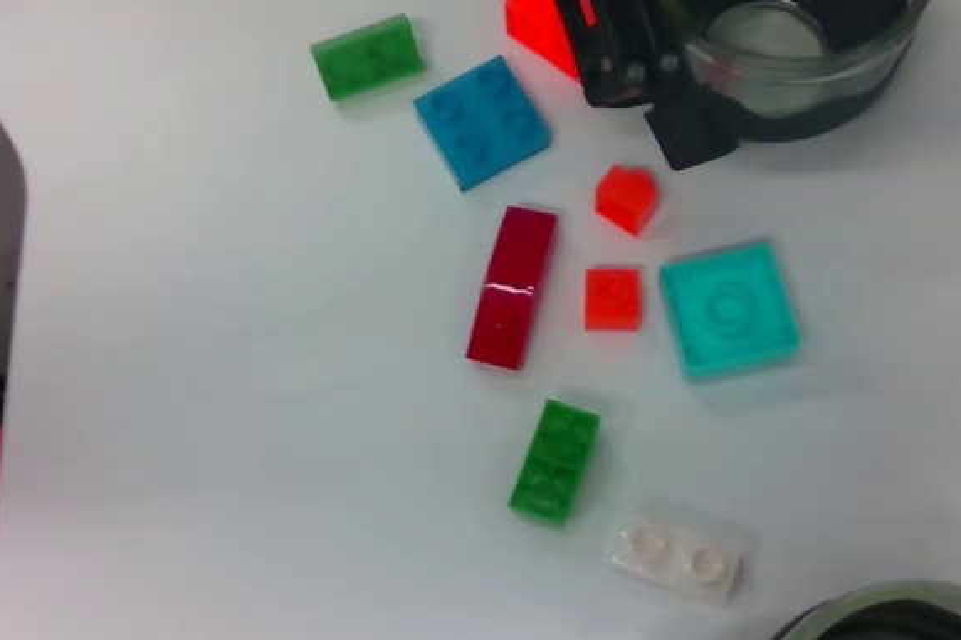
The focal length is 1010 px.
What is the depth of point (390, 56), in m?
0.33
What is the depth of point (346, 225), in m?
0.32
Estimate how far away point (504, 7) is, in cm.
33.7
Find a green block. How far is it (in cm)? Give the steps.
Location: (363, 59)
Endpoints: (321, 74), (416, 41)
Span in pixels = √((416 − 321)² + (74 − 41)²) = 101 px
Physical span ≈ 3.2 cm
Depth = focal length × physical span / span in pixels = 1010 × 3.2 / 101 = 32.0 cm
